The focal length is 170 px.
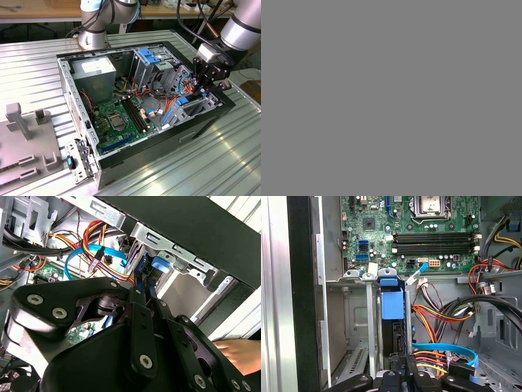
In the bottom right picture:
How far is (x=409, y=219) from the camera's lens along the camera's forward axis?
302 mm

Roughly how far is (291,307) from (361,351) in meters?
0.16

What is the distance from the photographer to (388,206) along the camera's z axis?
0.982 ft

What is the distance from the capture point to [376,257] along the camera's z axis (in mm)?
301

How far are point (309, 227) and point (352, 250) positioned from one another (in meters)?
0.16

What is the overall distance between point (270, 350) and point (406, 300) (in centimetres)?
30.4

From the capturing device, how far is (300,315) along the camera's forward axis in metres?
0.14

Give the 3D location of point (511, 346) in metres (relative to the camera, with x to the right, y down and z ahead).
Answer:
(0.171, 0.074, 0.233)

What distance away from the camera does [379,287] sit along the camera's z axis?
0.17m

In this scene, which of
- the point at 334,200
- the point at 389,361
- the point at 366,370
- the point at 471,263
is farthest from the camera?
the point at 471,263

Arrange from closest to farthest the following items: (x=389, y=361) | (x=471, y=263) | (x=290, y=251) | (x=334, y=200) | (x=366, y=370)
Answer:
1. (x=290, y=251)
2. (x=389, y=361)
3. (x=366, y=370)
4. (x=334, y=200)
5. (x=471, y=263)

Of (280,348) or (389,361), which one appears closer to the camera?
(389,361)

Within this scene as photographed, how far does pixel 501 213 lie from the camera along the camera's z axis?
28.5 centimetres

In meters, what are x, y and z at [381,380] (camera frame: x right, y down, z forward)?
(-0.007, 0.057, 0.109)

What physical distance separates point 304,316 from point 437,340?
18.9 centimetres

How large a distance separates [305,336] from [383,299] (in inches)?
3.01

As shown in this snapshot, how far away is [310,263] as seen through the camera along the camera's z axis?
144 mm

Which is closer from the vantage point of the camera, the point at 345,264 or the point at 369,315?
the point at 369,315

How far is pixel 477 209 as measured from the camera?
0.31 meters

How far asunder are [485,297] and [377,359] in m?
0.18

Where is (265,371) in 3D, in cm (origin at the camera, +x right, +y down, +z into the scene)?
(-24.2, 14.9, 31.6)

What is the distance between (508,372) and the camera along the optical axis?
0.23m

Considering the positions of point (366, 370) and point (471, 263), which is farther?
point (471, 263)
